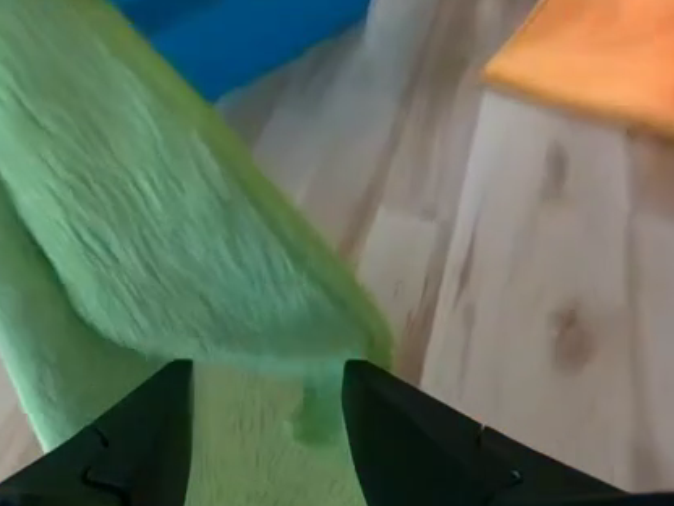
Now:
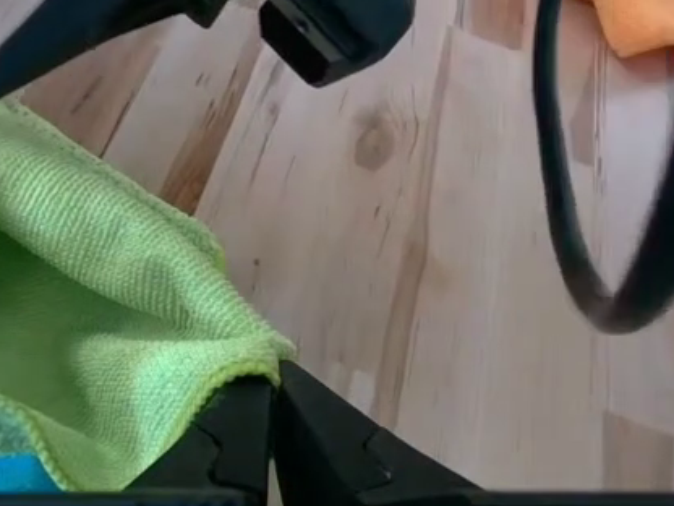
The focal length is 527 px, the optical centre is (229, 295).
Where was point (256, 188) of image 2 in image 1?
[466, 394]
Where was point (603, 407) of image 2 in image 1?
out of view
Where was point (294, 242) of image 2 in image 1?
hidden
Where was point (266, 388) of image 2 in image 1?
on the gripper
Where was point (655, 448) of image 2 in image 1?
out of view
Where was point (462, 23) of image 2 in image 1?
[641, 209]
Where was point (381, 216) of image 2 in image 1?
[596, 417]
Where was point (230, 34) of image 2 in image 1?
[418, 246]
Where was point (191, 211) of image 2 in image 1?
hidden
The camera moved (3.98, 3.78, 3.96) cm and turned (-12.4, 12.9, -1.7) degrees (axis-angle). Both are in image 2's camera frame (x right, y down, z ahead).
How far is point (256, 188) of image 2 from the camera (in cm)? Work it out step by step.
In image 1: (466, 394)
Lens distortion: small
Without the rotation = (466, 394) rotated by (12.4, -12.9, 1.7) degrees = (330, 280)
Disparity in y = 280 - 188 = 92 px
Pixels from centre = 280 - 295 = -15 px
Depth = (focal length × move down - pixels from centre × move ahead) / disparity = (527 × 3.78 - (-15) × 3.96) / 92 = (1992.06 - (-59.4)) / 92 = 2051.46 / 92 = 22.3 cm
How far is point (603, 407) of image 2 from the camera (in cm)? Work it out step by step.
In image 1: out of view, so can't triangulate
Estimated depth ≈ 20.8 cm
